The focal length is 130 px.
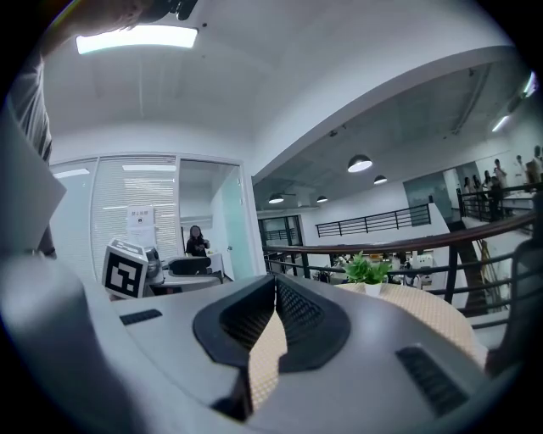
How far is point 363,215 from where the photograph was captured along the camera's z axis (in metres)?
5.749

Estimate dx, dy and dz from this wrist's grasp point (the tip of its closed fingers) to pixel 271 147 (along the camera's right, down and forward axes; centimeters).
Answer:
(-4.7, -97.7, 155.5)

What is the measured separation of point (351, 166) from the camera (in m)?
2.257

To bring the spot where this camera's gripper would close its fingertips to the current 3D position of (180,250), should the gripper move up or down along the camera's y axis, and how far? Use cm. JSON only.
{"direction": "down", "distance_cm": 37.8}

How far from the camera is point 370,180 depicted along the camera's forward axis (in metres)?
5.002

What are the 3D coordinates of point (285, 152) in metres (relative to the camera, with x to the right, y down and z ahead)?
(0.121, -0.767, 1.507)

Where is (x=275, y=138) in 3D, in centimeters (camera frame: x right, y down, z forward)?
(-0.7, -101.7, 159.2)

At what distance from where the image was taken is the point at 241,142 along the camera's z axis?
2036 millimetres

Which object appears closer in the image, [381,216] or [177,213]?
[177,213]

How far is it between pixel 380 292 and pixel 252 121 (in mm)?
2898

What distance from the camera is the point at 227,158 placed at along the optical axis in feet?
6.041

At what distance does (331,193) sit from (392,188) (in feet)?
9.955

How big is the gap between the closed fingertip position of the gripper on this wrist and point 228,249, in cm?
272.8

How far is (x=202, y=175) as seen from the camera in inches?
75.93

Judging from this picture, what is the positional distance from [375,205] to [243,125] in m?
6.386

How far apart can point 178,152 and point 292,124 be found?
1.539 meters

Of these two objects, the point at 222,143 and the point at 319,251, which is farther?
the point at 222,143

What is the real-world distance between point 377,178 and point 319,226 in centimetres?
456.2

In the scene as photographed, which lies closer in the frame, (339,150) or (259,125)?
(259,125)

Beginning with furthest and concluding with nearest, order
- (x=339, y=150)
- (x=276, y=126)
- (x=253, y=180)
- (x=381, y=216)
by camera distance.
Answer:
(x=381, y=216)
(x=339, y=150)
(x=253, y=180)
(x=276, y=126)

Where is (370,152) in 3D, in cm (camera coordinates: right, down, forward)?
(354.8, -230.8, 389.8)

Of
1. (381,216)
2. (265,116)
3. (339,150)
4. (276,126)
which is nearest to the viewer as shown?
(276,126)

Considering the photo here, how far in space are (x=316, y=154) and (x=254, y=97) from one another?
9.287ft

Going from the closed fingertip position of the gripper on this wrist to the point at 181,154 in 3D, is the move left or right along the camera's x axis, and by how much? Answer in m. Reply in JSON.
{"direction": "left", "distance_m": 1.271}

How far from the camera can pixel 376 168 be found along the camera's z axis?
186.20 inches

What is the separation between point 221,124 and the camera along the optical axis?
185.1cm

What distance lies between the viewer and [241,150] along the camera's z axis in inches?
79.27
